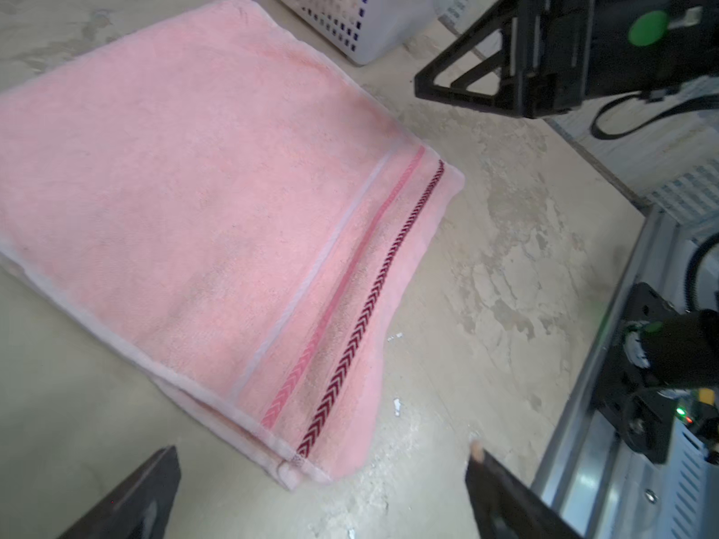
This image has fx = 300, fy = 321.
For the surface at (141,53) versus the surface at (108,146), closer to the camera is the surface at (108,146).
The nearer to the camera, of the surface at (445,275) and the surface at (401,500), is the surface at (401,500).
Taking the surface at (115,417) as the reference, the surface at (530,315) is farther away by 0.17 m.
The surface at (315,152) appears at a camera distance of 0.31 m.
